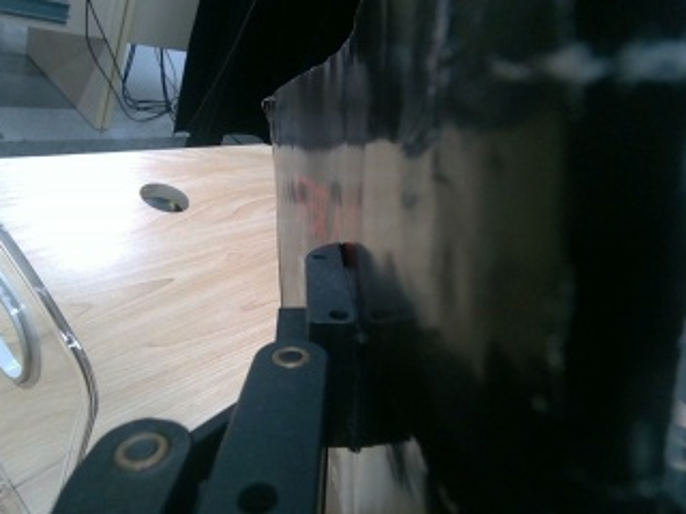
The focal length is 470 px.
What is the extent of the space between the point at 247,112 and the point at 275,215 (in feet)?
3.844

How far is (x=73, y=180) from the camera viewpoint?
412mm

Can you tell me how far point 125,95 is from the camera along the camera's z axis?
1.605 m

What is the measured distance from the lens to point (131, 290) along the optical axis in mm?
348

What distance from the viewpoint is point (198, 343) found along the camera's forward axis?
33.9 cm

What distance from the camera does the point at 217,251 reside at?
43.2cm

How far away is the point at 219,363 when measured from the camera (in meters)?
0.335

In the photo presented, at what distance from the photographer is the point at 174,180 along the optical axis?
19.27 inches

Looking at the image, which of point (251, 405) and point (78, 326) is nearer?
point (251, 405)

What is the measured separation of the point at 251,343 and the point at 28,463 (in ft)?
0.620

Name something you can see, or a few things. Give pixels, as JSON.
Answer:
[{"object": "glossy dark magazine", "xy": [474, 247]}]

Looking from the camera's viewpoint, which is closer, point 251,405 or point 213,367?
point 251,405

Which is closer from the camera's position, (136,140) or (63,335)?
(63,335)

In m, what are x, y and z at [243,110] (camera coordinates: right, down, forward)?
(-0.343, -0.504, 1.567)

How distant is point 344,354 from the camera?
8.8 cm

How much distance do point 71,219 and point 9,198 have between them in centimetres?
5.0

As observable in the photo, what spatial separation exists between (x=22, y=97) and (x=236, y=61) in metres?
0.727

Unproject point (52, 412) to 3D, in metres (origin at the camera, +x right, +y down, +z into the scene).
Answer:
(-0.102, 0.055, 0.155)
